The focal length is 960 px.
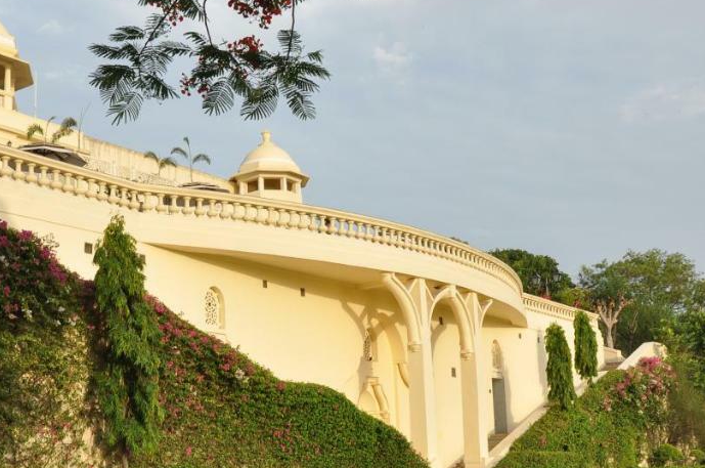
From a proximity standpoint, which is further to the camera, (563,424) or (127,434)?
(563,424)

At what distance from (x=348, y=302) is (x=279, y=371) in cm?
312

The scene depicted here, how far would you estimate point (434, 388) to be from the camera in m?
24.0

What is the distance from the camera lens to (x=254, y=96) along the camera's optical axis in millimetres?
4705

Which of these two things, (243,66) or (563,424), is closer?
(243,66)

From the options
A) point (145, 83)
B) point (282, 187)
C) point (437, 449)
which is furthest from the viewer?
point (282, 187)

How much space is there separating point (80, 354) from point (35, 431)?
151 cm

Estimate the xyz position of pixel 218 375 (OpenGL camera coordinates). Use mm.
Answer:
(-2439, -2566, -17123)

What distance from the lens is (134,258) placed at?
50.6ft

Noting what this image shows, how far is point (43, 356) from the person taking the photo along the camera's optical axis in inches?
558

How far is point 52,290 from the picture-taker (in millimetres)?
14459

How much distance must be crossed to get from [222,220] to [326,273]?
11.8ft

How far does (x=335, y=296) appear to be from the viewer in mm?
22630

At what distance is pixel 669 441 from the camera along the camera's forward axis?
111ft

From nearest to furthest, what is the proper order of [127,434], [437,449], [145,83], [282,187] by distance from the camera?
[145,83], [127,434], [437,449], [282,187]

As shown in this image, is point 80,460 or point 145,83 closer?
point 145,83

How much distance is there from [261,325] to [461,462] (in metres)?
8.00

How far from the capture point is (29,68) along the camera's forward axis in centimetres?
3042

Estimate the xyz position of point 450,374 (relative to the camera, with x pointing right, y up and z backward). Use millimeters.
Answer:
(2649, -3806, -25895)

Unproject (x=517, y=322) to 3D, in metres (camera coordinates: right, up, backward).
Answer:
(5.26, -2.84, -30.91)

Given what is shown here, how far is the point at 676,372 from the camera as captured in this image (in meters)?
33.7

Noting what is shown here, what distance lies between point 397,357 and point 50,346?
1155 centimetres

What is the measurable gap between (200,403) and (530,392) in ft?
58.8
